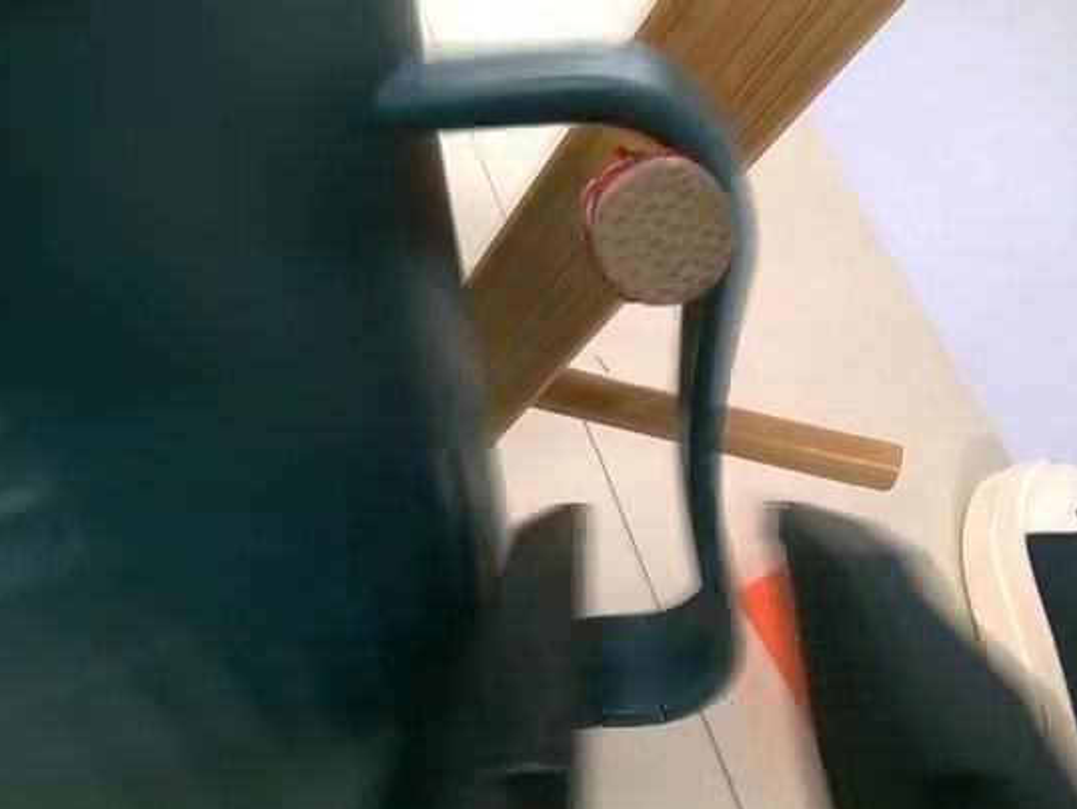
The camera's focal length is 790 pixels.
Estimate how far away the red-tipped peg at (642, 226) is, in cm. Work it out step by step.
Physical size ≈ 1.2 cm
Edges: (583, 226), (729, 226)
Size in pixels = 729 - 583 = 146 px
Depth = focal length * physical size / size in pixels = 790 * 1.2 / 146 = 6.5 cm
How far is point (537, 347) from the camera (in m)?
0.14
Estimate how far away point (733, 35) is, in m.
0.11
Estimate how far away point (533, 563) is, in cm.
8.1
